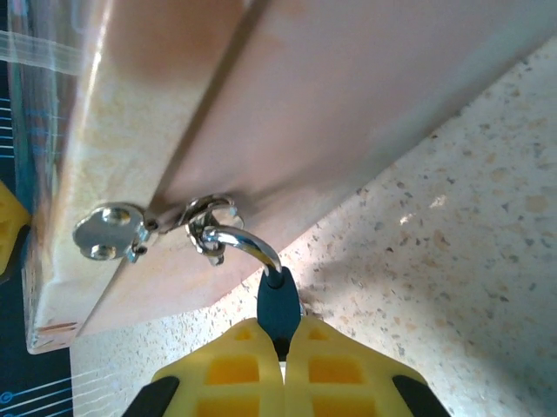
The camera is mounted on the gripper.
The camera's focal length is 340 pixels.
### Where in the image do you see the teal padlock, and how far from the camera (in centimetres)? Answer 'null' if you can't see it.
column 277, row 302, 9.1 cm

